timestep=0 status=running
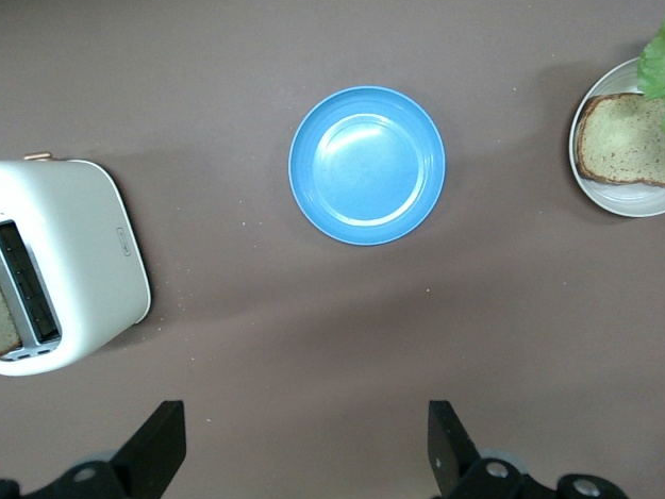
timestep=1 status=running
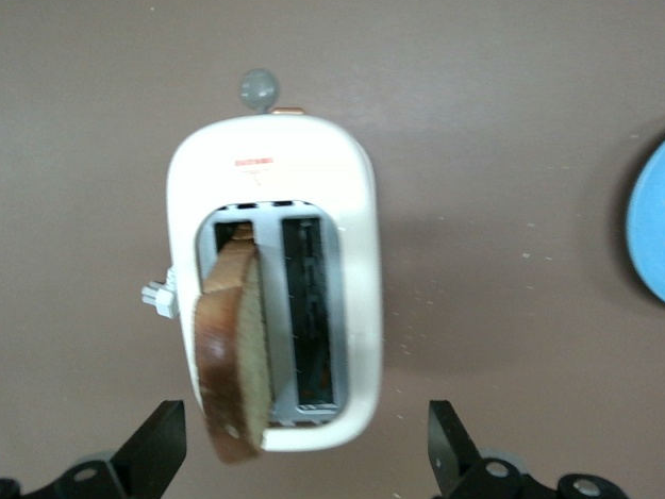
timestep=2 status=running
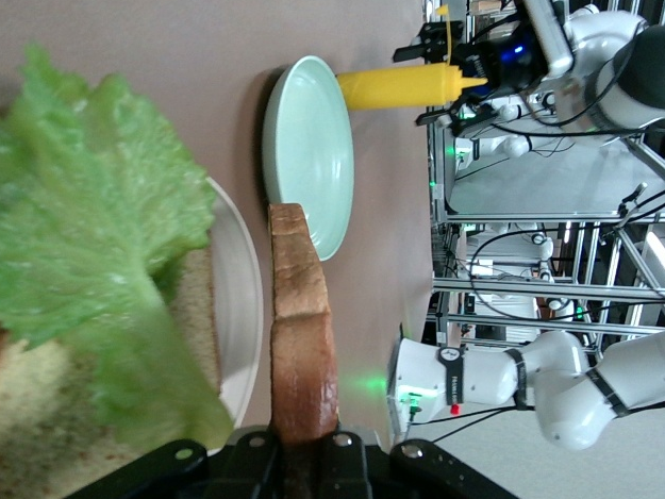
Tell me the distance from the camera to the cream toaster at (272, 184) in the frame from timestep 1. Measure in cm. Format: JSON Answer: {"estimate_cm": 23.8}
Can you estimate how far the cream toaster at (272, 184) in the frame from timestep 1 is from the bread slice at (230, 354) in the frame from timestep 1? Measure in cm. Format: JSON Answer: {"estimate_cm": 10.1}
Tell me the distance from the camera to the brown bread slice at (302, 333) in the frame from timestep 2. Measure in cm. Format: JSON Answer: {"estimate_cm": 12.5}
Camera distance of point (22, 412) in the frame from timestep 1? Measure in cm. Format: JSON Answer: {"estimate_cm": 47.3}
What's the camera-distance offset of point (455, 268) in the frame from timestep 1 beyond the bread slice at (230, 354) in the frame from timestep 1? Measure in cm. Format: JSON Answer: {"estimate_cm": 22.4}
